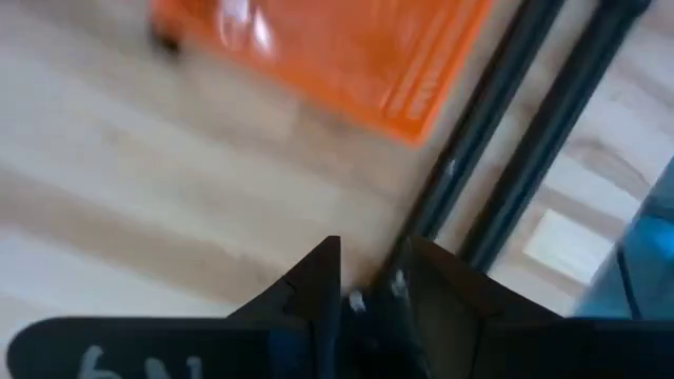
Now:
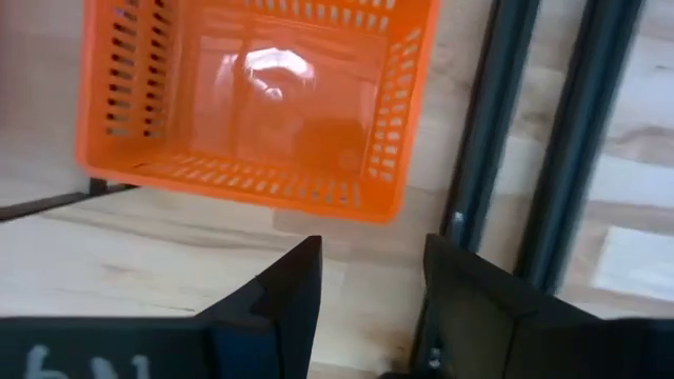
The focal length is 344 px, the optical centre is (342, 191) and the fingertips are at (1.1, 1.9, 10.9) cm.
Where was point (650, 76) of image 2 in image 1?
[608, 102]
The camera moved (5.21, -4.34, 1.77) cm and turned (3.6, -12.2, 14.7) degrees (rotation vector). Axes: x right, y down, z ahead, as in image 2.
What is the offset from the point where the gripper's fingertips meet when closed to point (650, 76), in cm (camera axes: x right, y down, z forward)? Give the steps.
Match in image 1: (608, 102)
Lens distortion: small
Corrected for the turn = (608, 102) rotated by (-3.6, 12.2, -14.7) degrees = (703, 22)
Disparity in y = 22 − 76 = -54 px
Pixels from centre = 22 − 191 = -169 px
Depth = (focal length × move down − pixels from centre × move ahead) / disparity = (344 × (-4.34) − (-169) × 1.77) / (-54) = (-1492.96 − (-299.13)) / (-54) = -1193.83 / (-54) = 22.1 cm
Right of the camera ≈ 20.0 cm
Down from the camera ≈ -7.5 cm
From the fingertips = (right, down, depth) − fingertips = (20.0, -7.5, 22.1) − (1.1, 1.9, 10.9) = (18.9, -9.4, 11.2) cm
Between the fingers? no
